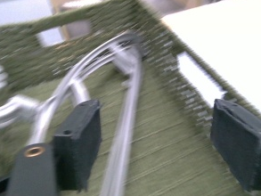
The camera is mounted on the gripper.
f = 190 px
Depth of the point at column 186, row 38 from the viewer? Roughly is fine.
43 cm
What's the distance from my viewpoint to the point at column 19, row 70? Roughly is fine.
33 cm
What's the camera depth reading for the point at column 56, row 119? Roughly is fine.
30 cm
